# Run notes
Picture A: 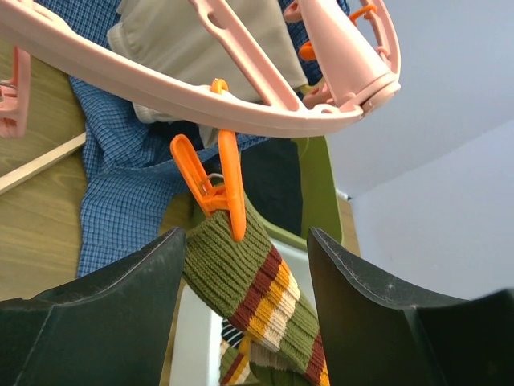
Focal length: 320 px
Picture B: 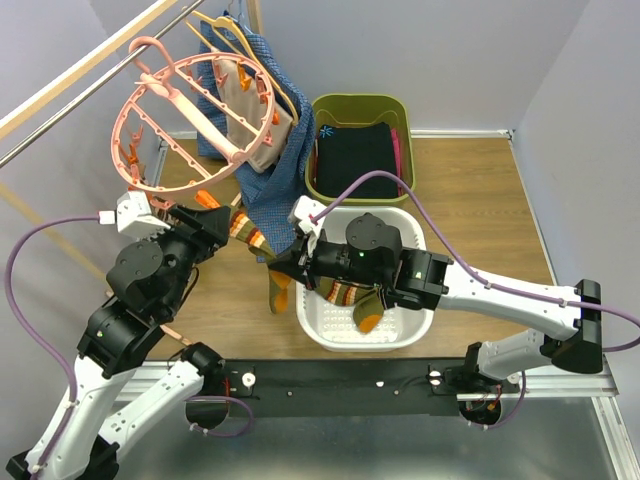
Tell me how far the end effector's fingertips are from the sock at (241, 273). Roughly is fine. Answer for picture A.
0.02 m
